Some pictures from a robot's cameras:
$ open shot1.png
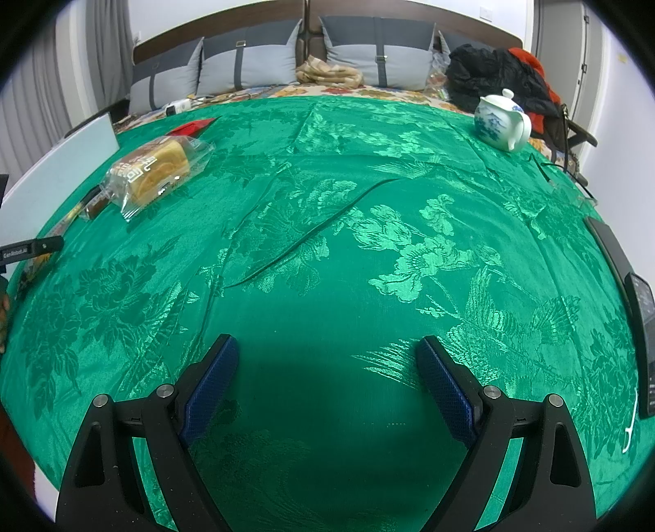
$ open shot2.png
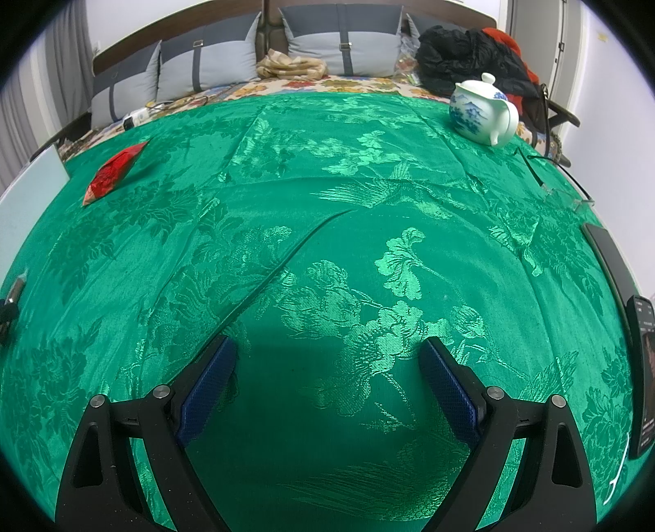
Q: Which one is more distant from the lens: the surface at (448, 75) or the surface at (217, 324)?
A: The surface at (448, 75).
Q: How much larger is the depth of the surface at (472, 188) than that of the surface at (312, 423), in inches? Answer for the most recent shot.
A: 4.2 inches.
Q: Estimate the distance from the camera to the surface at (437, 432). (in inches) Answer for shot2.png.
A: 3.6 inches.
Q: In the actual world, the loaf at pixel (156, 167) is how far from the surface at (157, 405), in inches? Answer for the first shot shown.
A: 8.9 inches.
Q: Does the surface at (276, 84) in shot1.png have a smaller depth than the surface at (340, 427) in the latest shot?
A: No.
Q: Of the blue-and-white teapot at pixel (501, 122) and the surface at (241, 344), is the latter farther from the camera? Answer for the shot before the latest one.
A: No.
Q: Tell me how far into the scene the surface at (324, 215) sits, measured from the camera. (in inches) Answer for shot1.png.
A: 7.4 inches.
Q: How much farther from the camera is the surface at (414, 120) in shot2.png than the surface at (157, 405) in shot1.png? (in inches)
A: 10.0 inches.
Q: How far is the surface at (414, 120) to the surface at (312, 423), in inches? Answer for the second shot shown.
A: 15.3 inches.
